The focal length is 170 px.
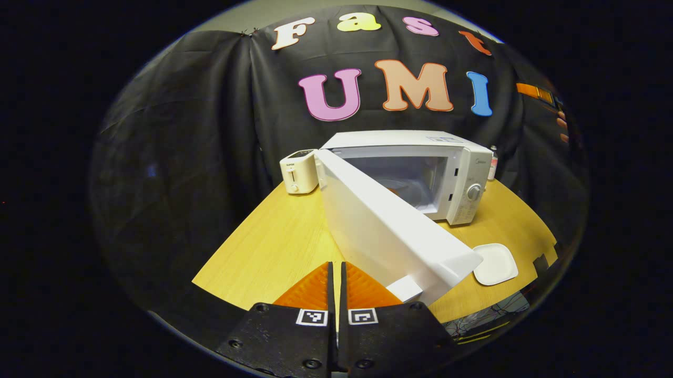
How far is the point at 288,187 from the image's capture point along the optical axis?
662 mm

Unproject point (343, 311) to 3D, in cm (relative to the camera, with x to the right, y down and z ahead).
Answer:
(0.4, 7.4, 7.0)

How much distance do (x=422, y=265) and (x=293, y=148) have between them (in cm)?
85.2

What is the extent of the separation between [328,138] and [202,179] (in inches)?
24.07

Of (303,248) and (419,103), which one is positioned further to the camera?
(419,103)

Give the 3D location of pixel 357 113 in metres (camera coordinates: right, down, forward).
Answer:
(0.097, -0.404, 0.672)

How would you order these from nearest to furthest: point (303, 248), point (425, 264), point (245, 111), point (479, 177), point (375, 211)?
point (425, 264) < point (375, 211) < point (479, 177) < point (303, 248) < point (245, 111)

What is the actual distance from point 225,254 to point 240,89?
0.839 meters

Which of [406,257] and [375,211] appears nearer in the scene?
[406,257]

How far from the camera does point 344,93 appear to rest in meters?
0.630

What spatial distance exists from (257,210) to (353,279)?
57.1 cm

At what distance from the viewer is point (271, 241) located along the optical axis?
0.426m

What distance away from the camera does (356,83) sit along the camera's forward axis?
0.586 metres

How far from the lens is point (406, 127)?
2.165 ft

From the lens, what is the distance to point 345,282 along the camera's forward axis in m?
0.105

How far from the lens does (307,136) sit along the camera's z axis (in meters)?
0.791

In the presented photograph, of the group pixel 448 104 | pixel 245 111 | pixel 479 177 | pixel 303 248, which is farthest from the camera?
pixel 245 111

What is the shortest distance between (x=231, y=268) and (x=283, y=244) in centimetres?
16.4

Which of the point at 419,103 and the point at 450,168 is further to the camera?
the point at 419,103

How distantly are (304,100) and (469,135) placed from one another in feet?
2.771

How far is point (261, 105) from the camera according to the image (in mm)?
694

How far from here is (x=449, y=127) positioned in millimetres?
603

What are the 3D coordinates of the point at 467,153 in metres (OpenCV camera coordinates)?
(0.284, -0.097, 0.273)
